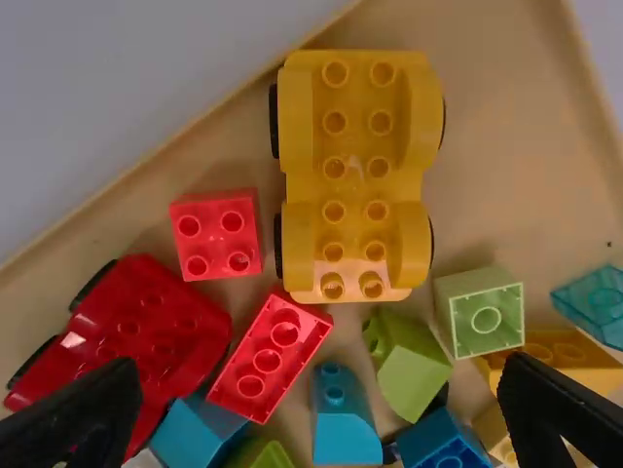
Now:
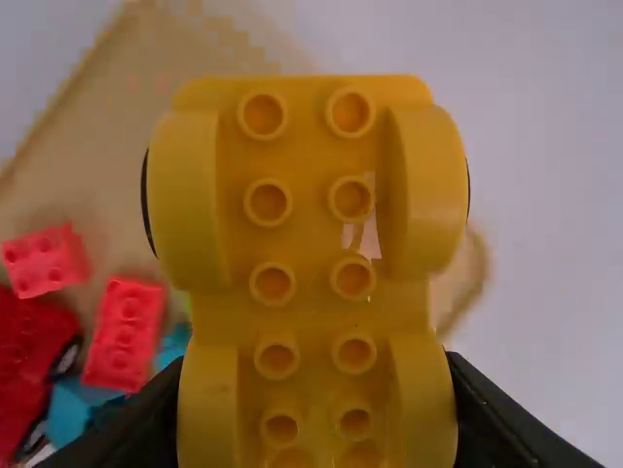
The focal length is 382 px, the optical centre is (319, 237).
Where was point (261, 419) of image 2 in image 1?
on the gripper
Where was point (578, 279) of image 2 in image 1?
out of view
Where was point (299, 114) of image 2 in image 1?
moved
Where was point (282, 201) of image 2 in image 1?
moved
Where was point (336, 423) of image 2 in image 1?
moved
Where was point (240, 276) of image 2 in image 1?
moved
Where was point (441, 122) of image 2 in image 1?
moved
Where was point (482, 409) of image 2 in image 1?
on the gripper
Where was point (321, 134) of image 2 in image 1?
moved
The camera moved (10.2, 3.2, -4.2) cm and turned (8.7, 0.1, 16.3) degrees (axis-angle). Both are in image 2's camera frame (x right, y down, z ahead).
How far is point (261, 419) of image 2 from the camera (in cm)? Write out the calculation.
In image 1: it moves with the camera, so can't triangulate
Depth ≈ 7.0 cm
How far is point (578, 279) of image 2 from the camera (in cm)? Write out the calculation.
In image 1: out of view, so can't triangulate
Depth ≈ 25.7 cm
